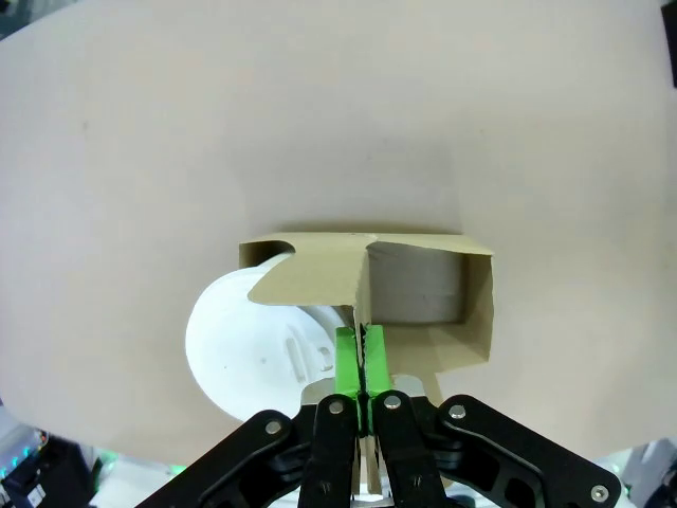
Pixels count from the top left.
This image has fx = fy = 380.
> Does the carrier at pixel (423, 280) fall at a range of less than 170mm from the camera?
No
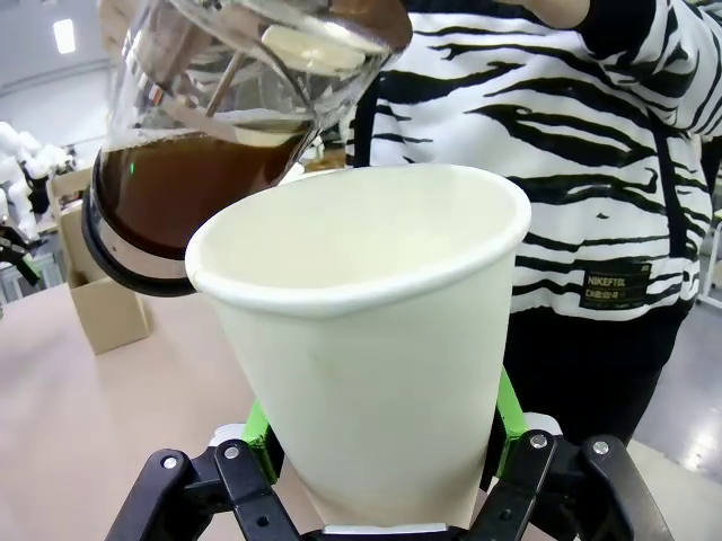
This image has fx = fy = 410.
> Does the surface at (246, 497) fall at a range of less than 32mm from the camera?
No
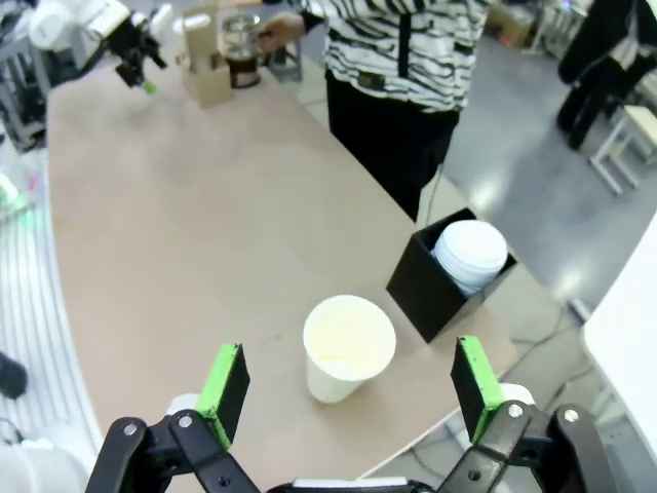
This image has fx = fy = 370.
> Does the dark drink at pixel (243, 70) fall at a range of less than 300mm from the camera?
No
